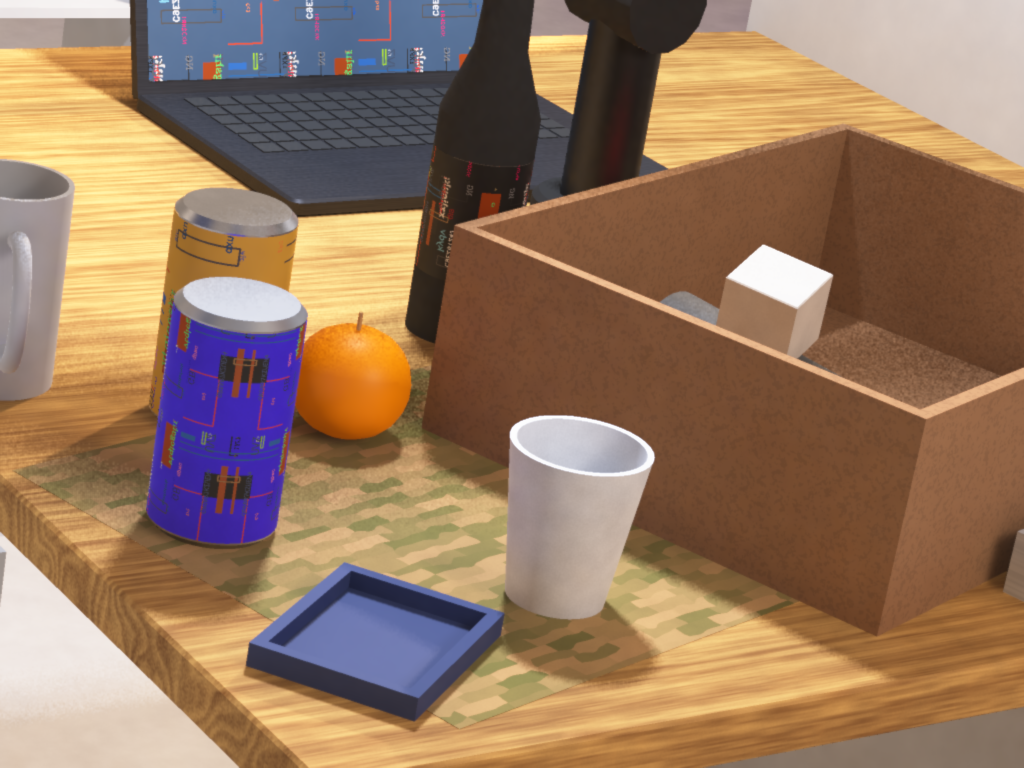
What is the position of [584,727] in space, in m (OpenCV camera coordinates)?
(0.033, 0.158, 1.470)

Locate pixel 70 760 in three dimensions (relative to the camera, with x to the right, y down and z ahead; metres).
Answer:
(-0.392, 0.335, 2.842)

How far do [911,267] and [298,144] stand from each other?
432mm

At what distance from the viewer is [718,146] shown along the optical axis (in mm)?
2364

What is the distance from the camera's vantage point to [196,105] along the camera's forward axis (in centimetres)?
220.7

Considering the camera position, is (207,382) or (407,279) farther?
(407,279)

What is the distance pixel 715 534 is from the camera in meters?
1.661

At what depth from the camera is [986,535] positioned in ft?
5.504

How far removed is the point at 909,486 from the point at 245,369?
33.3cm

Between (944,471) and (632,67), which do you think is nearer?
(944,471)

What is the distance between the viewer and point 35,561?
1594 millimetres

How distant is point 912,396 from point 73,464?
21.58 inches

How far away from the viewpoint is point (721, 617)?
160.3 cm

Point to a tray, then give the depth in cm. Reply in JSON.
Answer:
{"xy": [376, 641], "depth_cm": 150.9}

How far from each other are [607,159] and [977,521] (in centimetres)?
48.4

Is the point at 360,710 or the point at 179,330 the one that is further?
the point at 179,330

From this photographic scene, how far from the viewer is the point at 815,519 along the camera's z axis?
1621 millimetres

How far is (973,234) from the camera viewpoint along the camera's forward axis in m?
1.983

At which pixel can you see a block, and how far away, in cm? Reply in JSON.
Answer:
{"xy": [775, 301], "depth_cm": 173.1}
